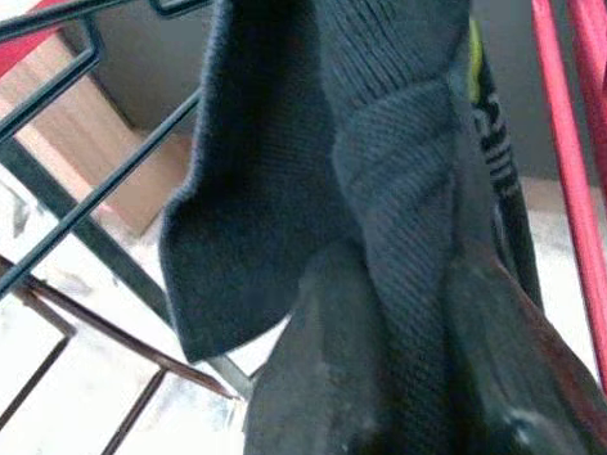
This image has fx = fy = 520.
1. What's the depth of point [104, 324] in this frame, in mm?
Maybe 799 mm.
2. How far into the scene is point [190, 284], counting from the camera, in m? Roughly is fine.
I'd say 0.11 m.
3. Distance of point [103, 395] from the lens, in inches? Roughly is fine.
Depth: 39 in.
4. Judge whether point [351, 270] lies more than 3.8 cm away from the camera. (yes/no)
Yes.
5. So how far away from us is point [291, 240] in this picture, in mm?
Maybe 110 mm.
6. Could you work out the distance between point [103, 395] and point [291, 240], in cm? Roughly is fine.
102 cm or so.
